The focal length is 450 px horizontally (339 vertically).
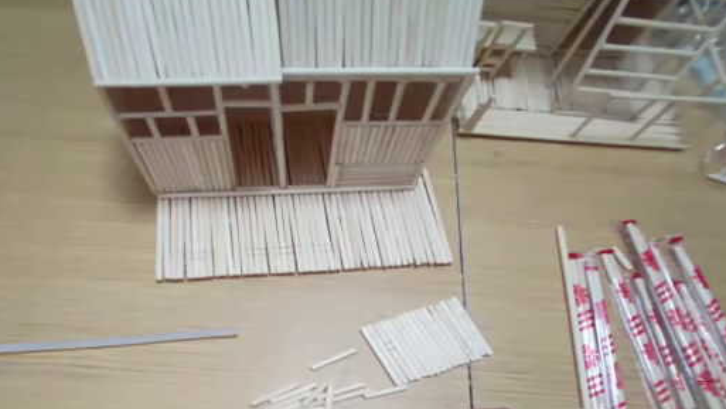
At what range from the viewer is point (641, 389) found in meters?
0.292

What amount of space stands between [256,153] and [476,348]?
0.847 ft

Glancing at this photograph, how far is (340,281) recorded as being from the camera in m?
0.318

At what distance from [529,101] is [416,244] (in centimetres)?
21.9

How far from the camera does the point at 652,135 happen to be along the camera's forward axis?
46.5cm

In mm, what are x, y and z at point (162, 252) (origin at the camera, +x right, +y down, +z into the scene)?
(-142, 40, 308)

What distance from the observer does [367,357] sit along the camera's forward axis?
10.84 inches

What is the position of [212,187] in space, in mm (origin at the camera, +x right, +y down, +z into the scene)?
(-111, -17, 344)

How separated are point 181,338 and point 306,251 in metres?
0.120

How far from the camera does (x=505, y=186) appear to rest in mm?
412

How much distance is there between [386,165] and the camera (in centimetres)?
35.8

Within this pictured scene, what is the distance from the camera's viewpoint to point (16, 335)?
25.3 cm

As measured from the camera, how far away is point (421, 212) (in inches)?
14.51

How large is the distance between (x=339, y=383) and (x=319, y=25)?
0.258 metres

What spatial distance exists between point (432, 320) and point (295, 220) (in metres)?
0.139

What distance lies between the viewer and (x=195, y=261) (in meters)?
0.307

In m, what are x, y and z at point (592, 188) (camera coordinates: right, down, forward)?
(0.183, -0.010, 0.424)
